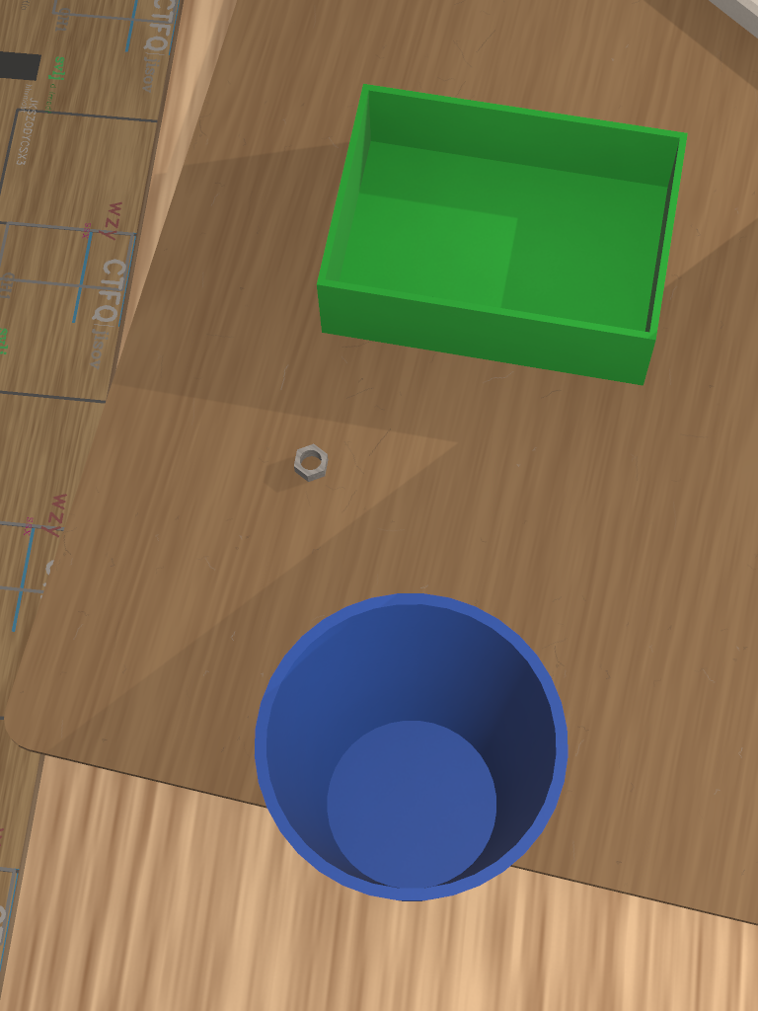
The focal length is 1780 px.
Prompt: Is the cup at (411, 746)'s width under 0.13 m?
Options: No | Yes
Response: Yes

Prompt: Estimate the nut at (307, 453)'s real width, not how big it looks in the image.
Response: 0.010 m

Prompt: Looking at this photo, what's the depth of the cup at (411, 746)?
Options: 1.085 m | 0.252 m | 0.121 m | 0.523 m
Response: 0.523 m

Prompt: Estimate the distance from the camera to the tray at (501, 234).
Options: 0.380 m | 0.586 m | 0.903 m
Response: 0.586 m

